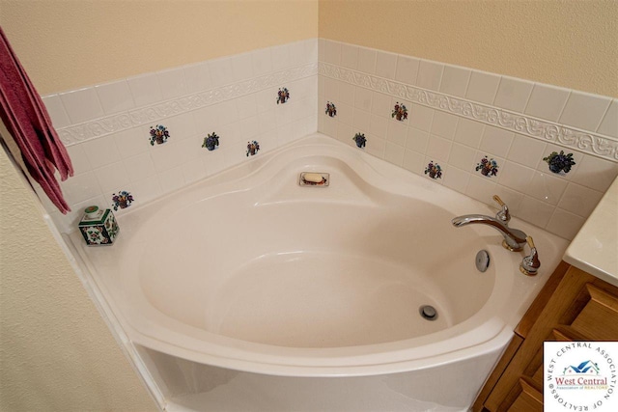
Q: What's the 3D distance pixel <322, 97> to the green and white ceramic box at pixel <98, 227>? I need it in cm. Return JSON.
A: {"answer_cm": 100.6}
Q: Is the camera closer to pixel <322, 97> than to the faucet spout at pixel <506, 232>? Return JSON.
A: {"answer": false}
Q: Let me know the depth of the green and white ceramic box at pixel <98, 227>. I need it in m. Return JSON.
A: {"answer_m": 1.269}
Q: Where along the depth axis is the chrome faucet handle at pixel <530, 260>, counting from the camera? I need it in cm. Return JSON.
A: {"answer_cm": 118.9}
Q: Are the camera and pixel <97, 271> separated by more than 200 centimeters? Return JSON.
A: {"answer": false}
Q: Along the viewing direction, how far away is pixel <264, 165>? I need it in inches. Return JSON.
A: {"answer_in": 65.7}
